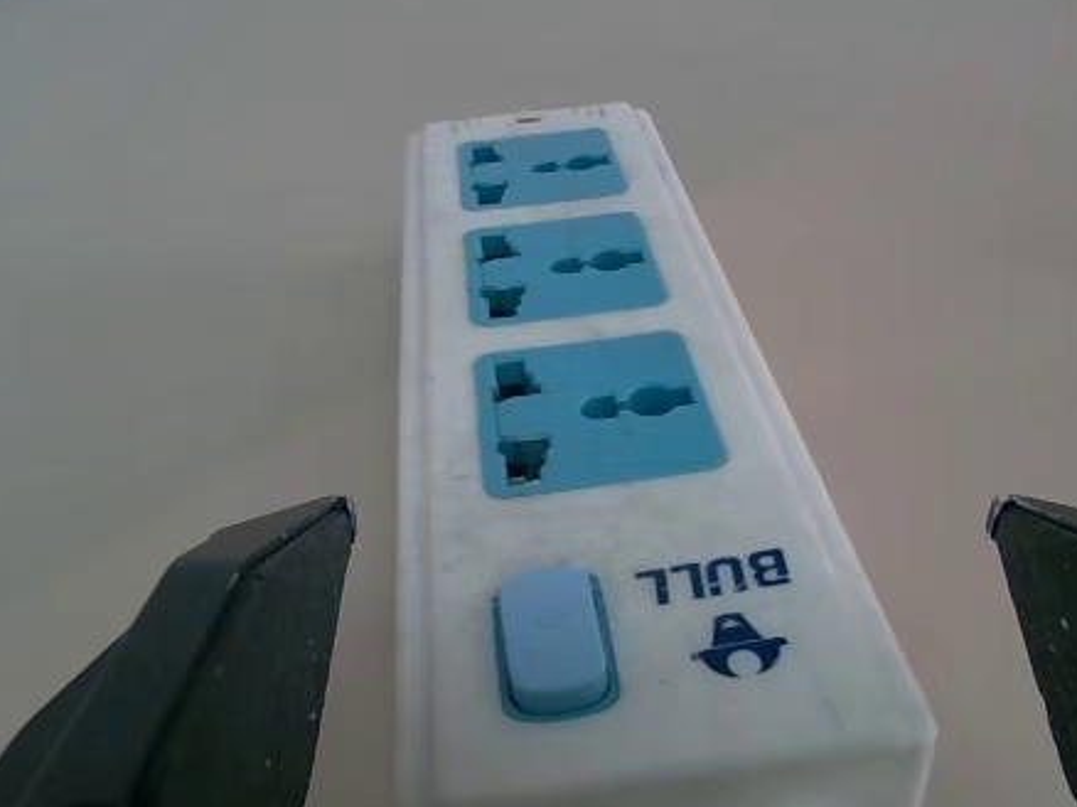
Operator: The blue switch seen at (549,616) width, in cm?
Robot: approximately 1.1cm
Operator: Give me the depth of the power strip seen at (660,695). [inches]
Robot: approximately 3.8in
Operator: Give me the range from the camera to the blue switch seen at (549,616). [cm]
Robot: approximately 10.2cm
